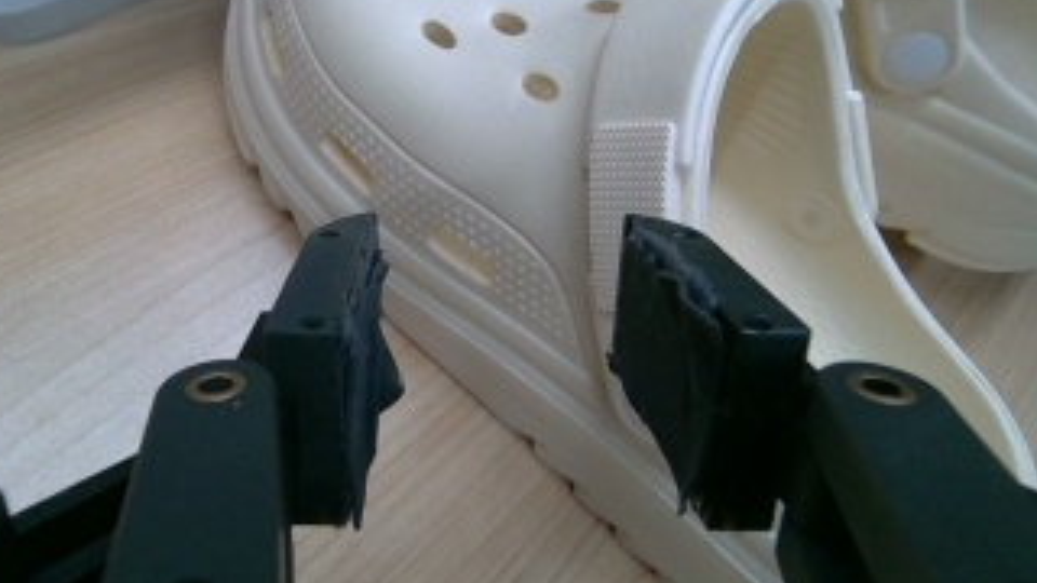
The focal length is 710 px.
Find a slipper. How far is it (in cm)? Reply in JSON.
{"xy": [510, 85], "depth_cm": 15.2}
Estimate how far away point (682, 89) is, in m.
0.13
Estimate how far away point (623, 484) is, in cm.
16.7
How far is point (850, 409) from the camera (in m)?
0.07
